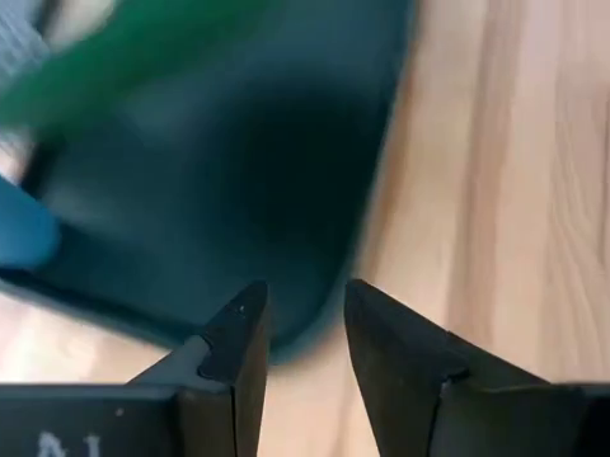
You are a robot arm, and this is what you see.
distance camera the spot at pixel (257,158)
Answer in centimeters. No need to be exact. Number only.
33
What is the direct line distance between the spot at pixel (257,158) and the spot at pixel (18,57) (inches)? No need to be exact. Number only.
11
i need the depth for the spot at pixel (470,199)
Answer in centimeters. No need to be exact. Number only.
27
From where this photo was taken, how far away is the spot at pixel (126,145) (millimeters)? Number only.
386
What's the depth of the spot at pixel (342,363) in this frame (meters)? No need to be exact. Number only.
0.25
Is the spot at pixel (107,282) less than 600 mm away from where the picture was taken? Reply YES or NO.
YES
